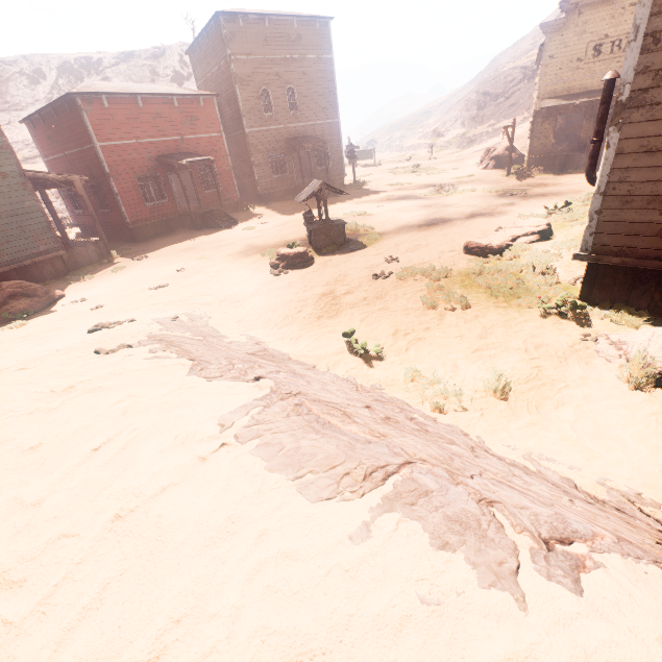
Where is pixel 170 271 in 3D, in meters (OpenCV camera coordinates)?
(-6.32, -2.34, 13.14)

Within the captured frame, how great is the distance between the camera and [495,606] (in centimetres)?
90

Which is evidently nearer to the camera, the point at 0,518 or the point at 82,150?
the point at 0,518

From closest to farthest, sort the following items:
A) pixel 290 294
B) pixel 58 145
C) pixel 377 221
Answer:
pixel 290 294, pixel 377 221, pixel 58 145

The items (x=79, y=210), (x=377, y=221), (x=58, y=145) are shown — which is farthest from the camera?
(x=79, y=210)

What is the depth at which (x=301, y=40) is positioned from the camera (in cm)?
2301

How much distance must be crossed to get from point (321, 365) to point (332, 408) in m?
3.69

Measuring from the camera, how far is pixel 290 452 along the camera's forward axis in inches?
58.6

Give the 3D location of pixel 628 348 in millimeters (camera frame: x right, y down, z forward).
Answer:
(4562, 271, 5127)

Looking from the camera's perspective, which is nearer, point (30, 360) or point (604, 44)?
point (30, 360)

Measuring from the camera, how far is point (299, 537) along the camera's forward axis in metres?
1.05

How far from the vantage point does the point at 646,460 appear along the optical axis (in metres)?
3.68

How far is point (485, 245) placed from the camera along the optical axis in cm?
963

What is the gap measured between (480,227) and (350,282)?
6.39 meters

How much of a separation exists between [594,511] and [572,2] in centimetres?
2888

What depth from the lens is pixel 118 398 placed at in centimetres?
192

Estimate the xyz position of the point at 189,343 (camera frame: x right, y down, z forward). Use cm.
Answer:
(-174, 15, 409)

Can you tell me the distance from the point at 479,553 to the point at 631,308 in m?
7.15

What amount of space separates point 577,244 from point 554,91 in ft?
63.0

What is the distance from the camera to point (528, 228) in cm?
1057

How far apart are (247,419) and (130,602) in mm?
850

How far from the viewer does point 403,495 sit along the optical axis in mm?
1279

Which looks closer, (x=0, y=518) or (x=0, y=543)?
(x=0, y=543)
